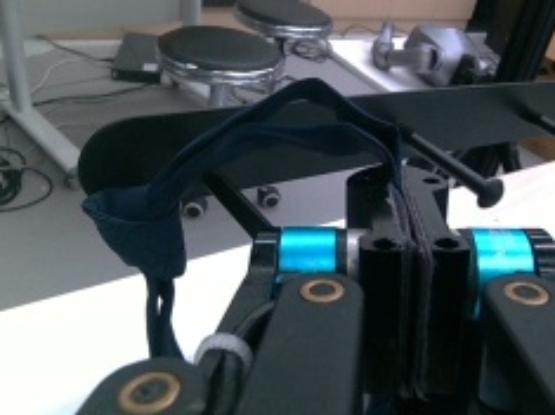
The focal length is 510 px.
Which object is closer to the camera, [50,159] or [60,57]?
[50,159]

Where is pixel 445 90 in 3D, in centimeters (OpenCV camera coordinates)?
(5.3, -3.7, 15.6)

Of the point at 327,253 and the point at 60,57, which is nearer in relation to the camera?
the point at 327,253

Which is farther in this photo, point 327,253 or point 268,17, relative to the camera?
point 268,17

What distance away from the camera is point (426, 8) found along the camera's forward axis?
3.091 m

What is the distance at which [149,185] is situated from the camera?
0.102m

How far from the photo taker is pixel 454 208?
0.479 meters

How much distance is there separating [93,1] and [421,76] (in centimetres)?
143.9

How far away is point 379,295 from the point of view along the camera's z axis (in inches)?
3.28

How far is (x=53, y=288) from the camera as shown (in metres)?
1.182

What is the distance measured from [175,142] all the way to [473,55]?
240.8 centimetres

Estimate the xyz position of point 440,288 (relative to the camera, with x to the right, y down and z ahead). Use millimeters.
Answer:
(26, 13, 81)

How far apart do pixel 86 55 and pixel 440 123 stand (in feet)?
7.518

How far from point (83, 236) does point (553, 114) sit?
50.41 inches

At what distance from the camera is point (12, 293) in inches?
45.83

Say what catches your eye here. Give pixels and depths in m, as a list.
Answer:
- flat black bar (504, 112): 0.174 m

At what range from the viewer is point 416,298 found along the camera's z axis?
3.28 inches

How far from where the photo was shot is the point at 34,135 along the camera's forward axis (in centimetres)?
155.8
